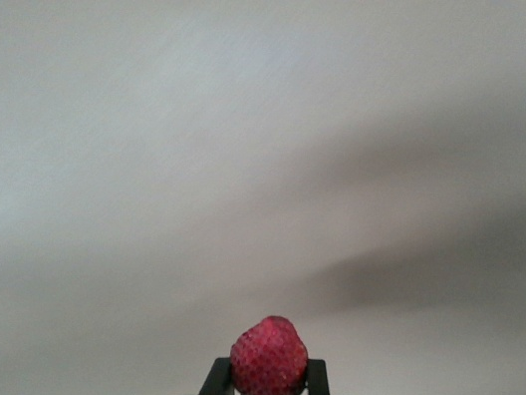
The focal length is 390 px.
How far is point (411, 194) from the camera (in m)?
0.224
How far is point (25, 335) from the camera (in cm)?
29.0
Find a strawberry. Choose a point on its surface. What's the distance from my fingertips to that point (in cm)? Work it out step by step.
Where the fingertips would meet: pixel (272, 381), depth ≈ 16.4 cm
Strawberry: pixel (269, 354), depth ≈ 14.6 cm
Forward = object depth − fingertip depth = 14.6 − 16.4 = -1.8 cm
Right of the fingertips ≈ 0.0 cm
Down from the fingertips ≈ -1.7 cm
Distance = √(forward² + right² + down²) = √((-1.8)² + 0.0² + (-1.7)²) = 2.5 cm
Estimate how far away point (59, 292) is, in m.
0.274
